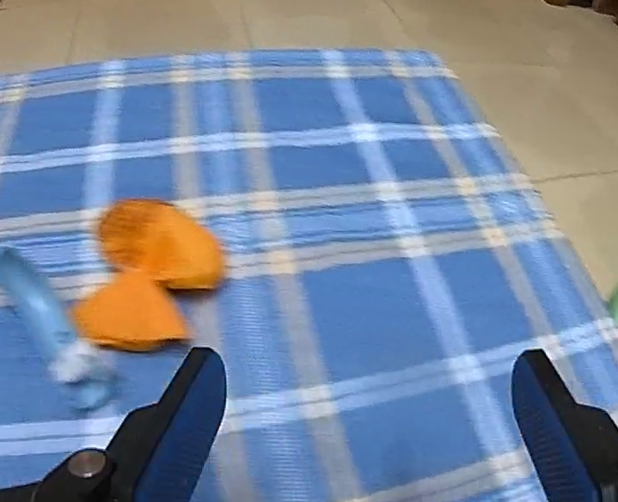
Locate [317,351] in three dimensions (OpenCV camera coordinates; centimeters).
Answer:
(0.3, 4.1, 21.6)

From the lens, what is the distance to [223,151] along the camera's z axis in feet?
0.925

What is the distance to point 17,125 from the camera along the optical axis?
0.906ft

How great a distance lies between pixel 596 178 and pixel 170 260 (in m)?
1.273

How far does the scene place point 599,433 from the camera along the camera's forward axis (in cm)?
7.9

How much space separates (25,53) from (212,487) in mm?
1439

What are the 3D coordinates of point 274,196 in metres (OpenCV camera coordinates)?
(-0.018, -0.027, 0.266)

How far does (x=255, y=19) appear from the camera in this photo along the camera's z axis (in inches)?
56.76

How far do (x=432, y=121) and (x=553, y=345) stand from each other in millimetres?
164

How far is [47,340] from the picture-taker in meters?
0.195

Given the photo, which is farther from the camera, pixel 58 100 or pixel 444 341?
pixel 58 100

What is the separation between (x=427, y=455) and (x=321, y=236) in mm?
113

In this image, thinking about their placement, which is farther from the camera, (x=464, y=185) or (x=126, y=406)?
(x=464, y=185)

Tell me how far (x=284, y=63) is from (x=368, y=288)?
0.183m

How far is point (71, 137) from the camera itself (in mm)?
275

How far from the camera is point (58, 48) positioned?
4.139ft

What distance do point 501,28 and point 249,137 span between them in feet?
5.532

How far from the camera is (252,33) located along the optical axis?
1392 millimetres

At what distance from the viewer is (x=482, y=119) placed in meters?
0.332

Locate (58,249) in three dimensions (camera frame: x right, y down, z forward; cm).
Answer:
(-11.9, 0.1, 23.0)

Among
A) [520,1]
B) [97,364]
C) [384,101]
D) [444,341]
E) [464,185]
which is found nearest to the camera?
[97,364]

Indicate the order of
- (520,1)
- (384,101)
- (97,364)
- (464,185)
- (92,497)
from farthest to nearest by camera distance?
(520,1) → (384,101) → (464,185) → (97,364) → (92,497)

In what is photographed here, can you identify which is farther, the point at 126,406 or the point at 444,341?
the point at 444,341
